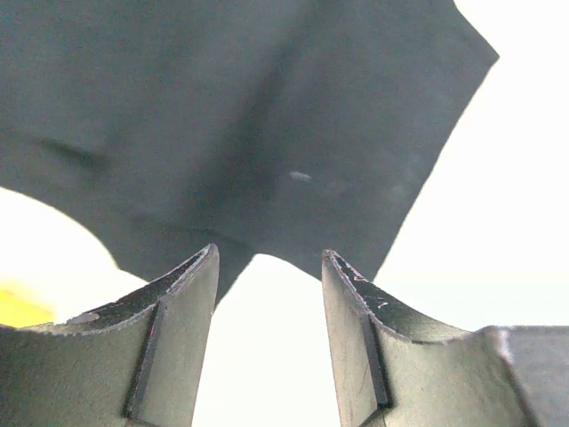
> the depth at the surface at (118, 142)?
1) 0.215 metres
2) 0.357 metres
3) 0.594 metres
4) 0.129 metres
1) 0.215 metres
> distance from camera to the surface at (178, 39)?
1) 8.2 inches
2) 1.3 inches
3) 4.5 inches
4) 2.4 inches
1) 8.2 inches
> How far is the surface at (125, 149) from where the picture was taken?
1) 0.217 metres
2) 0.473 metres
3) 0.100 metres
1) 0.217 metres
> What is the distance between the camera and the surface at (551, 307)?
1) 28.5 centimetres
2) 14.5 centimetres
1) 28.5 centimetres
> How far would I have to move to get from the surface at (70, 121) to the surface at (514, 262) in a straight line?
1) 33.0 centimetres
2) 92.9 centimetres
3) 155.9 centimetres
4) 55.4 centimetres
1) 33.0 centimetres
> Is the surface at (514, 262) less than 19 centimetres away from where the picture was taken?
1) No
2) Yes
1) No
